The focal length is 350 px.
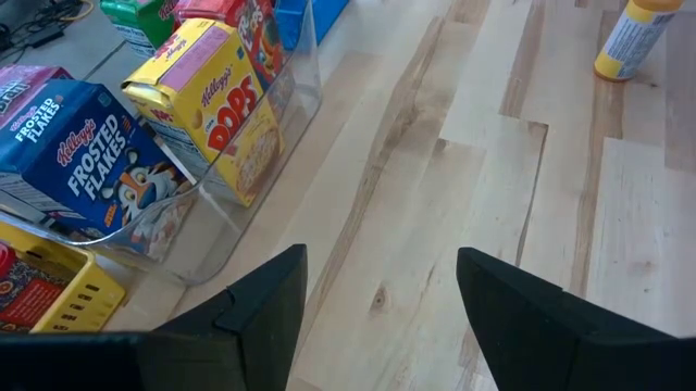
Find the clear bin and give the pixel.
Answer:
(234, 222)

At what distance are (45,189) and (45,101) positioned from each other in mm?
52

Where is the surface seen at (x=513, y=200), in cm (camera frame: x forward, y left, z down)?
(27.6, -12.8, 0.1)

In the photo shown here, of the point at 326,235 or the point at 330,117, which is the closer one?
the point at 326,235

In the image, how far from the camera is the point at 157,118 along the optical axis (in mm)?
218

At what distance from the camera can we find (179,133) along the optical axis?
0.220 meters

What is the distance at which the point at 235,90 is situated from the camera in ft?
0.799

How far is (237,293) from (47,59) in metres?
2.795

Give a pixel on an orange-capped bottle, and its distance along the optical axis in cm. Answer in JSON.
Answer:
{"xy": [633, 36], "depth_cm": 28.9}

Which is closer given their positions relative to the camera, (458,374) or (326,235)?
(458,374)

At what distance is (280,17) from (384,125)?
15.6 centimetres

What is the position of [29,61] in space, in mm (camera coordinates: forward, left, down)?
(2065, 1901, -815)

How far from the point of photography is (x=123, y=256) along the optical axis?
245 millimetres

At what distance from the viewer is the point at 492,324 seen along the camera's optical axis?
8.6 centimetres

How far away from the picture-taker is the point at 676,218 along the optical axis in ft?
0.828

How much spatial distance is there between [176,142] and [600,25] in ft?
1.406

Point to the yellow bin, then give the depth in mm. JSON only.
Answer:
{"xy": [91, 299], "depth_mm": 242}

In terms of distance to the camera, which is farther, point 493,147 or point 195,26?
point 493,147

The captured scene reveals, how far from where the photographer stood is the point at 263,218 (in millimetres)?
296

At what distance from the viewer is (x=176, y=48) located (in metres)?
0.213
